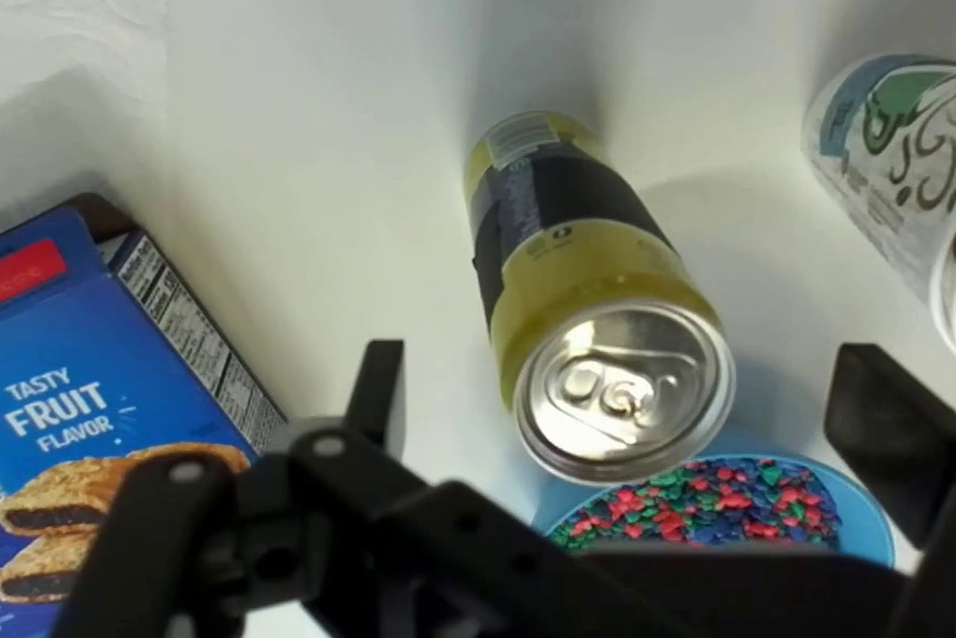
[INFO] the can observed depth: 185 millimetres.
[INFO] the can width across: 51 millimetres.
